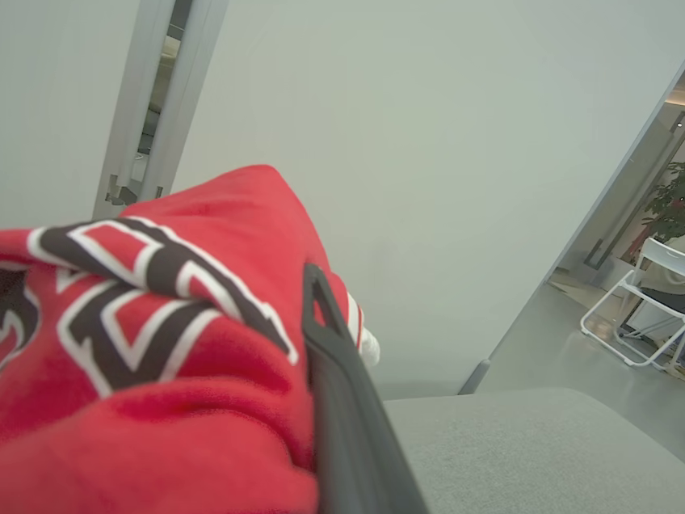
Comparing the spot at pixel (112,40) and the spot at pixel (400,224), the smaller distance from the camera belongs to the spot at pixel (112,40).
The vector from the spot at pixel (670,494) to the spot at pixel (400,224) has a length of 53.7 cm.
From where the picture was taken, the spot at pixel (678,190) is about 366.0 cm away.
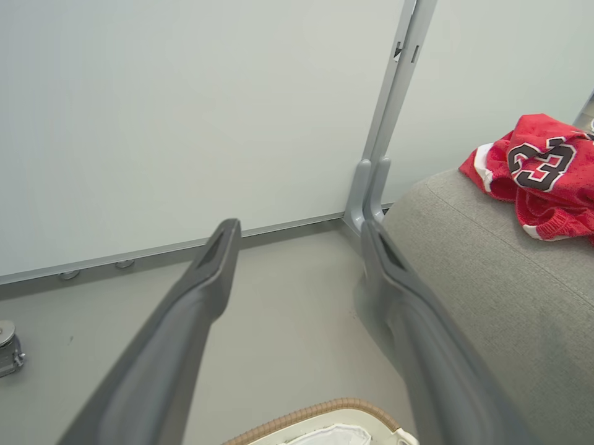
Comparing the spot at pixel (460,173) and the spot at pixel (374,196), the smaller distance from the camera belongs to the spot at pixel (460,173).
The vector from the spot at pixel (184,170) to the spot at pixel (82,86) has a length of 20.7 cm.
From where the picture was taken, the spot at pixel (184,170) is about 58.8 cm away.
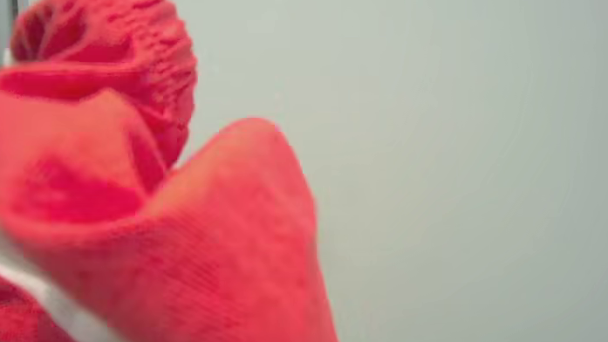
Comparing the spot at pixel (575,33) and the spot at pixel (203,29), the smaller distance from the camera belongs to the spot at pixel (575,33).
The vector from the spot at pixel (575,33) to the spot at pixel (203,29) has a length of 44.2 cm.
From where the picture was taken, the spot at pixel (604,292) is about 56.5 cm away.
